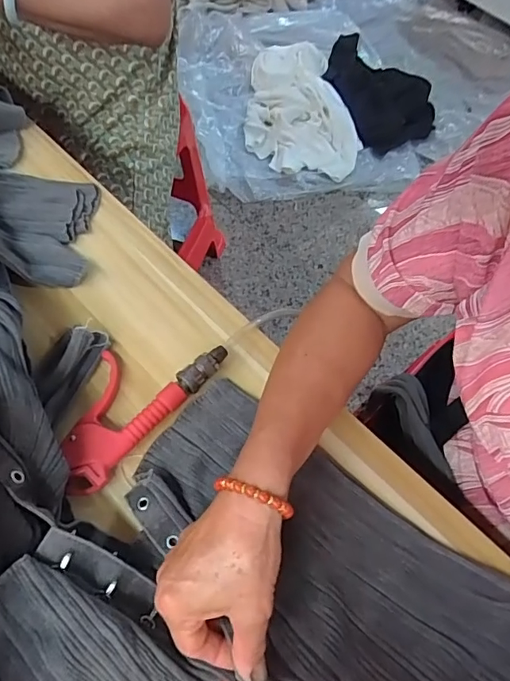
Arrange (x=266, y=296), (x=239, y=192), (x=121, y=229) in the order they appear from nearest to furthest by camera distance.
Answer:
1. (x=121, y=229)
2. (x=266, y=296)
3. (x=239, y=192)

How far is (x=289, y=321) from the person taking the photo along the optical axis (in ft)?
4.281

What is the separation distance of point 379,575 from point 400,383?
23.2 centimetres

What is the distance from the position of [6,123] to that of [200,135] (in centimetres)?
114.5

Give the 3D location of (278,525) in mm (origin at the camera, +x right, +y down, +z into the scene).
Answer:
(15, 119, 311)

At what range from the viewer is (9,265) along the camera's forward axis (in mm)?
477

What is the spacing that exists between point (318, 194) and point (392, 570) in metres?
1.302

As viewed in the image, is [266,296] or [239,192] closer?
[266,296]

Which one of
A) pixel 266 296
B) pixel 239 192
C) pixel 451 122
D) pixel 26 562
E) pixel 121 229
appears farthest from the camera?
pixel 451 122

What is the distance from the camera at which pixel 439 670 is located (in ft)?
1.110

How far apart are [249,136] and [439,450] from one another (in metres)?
1.367

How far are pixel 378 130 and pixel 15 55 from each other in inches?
46.59

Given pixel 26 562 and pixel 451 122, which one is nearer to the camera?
pixel 26 562

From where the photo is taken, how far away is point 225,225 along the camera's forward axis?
4.757 ft

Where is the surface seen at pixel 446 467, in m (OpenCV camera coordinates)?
(0.189, 0.126, 0.477)

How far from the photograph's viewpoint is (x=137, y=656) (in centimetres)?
30.9

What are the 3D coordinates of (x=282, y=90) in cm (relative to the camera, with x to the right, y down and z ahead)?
(9.2, -82.4, 162.0)

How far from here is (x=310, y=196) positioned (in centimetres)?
149.4

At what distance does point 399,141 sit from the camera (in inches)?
63.23

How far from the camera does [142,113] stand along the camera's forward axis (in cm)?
79.3

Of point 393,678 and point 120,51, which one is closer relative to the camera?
point 393,678

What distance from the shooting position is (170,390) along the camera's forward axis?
0.424 metres

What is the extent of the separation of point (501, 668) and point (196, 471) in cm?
26.3
